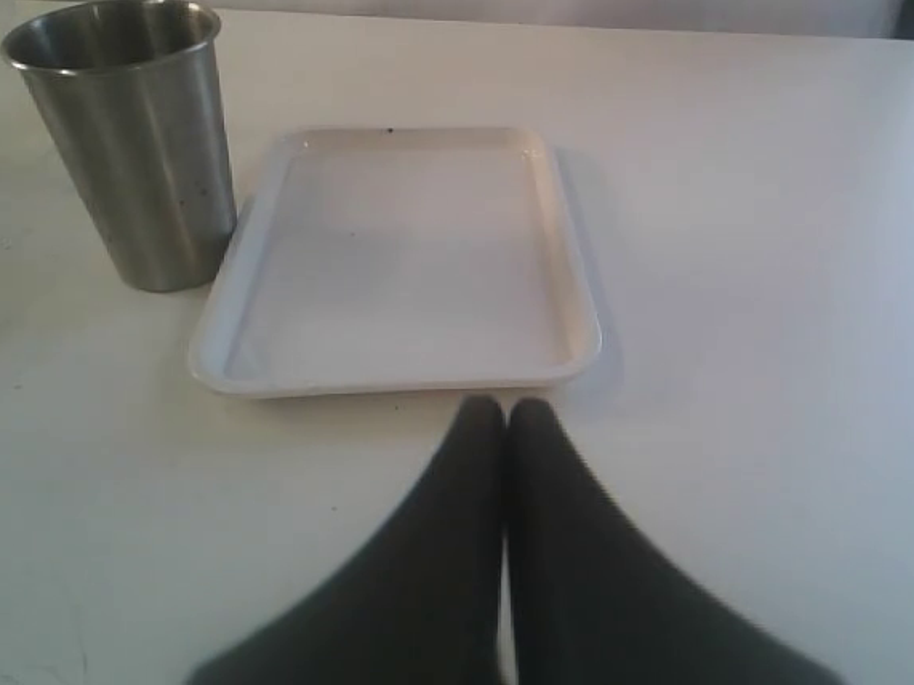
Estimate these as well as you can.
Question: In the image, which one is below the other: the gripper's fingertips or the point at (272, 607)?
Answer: the point at (272, 607)

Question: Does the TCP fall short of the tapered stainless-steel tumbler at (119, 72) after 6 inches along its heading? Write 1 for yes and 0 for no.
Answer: 1

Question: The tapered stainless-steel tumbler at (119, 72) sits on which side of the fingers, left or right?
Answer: left

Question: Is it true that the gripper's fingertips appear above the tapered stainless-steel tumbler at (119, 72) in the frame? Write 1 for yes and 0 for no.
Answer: 0

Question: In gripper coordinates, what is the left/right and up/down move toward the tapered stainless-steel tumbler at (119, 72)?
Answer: 5.8 inches left / 1.4 inches up

